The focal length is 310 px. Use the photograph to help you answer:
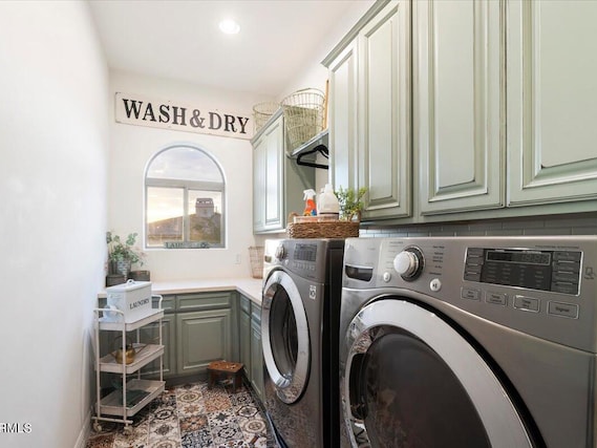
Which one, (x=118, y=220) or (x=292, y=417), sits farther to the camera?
(x=118, y=220)

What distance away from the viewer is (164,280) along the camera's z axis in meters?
3.09

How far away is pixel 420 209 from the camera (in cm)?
119

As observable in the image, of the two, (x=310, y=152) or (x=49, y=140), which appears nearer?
(x=49, y=140)

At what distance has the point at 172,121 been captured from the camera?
3.16m

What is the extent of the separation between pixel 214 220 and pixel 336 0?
234 centimetres

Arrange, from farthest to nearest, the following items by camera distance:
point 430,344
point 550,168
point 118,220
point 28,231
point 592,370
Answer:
point 118,220, point 28,231, point 550,168, point 430,344, point 592,370

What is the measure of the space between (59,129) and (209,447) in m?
1.96

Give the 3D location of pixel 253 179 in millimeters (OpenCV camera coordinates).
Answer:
(-512, -496, 3483)

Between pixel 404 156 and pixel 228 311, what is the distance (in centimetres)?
214

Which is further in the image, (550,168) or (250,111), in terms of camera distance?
(250,111)

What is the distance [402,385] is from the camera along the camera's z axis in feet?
2.51

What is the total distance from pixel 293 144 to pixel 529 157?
179cm

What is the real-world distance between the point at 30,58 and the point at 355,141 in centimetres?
137

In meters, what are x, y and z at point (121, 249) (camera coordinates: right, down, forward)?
(-1.64, 0.23, 2.83)

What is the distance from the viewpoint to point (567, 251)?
0.47 metres

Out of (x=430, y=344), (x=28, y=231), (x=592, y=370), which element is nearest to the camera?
(x=592, y=370)

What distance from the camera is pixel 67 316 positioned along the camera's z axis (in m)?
1.59

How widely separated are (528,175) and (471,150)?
0.63 feet

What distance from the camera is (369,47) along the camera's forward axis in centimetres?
144

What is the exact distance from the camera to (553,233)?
108cm

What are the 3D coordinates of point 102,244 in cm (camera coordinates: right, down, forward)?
(-164, 18, 256)

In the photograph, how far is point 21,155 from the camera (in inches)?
43.5
